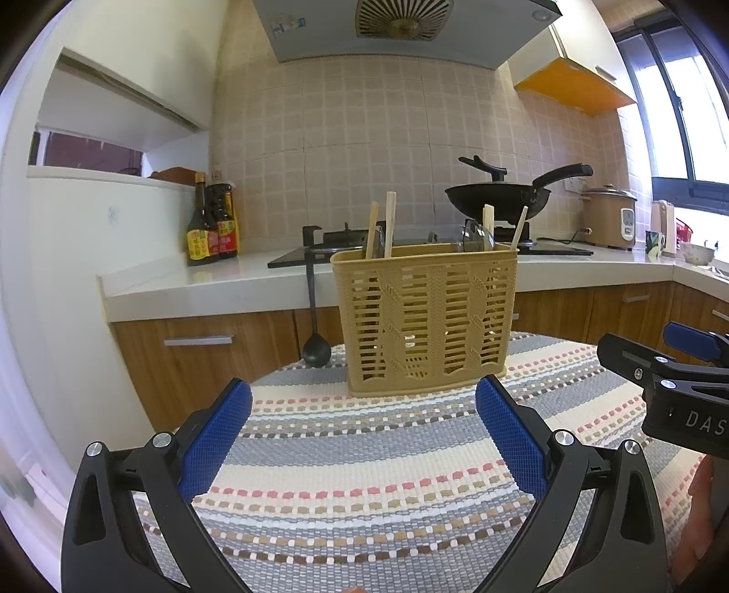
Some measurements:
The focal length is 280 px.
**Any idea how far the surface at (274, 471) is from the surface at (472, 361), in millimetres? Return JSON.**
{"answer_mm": 220}

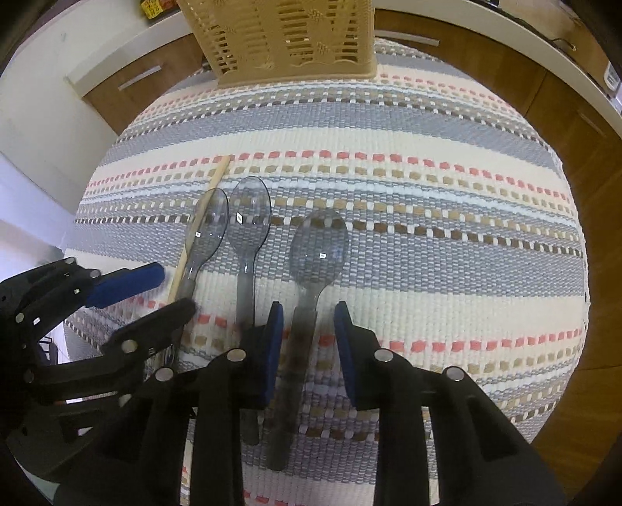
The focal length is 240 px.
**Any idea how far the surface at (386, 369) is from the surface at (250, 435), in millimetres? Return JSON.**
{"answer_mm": 100}

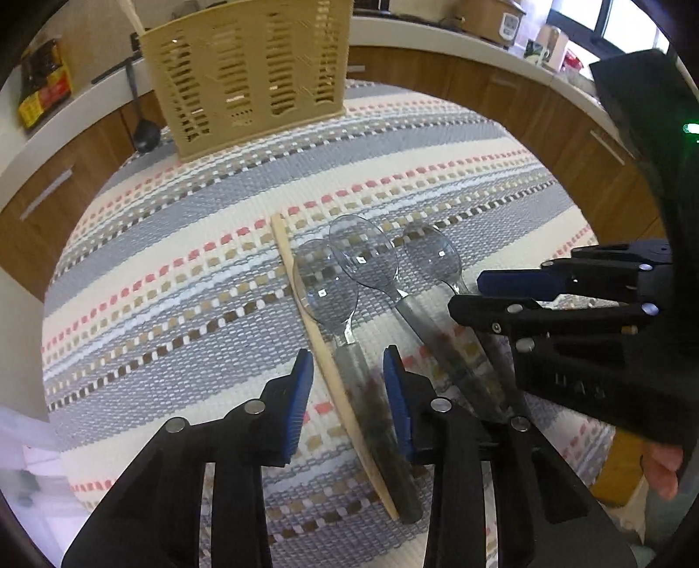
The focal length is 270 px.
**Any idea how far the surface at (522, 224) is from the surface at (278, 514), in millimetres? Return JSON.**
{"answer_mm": 273}

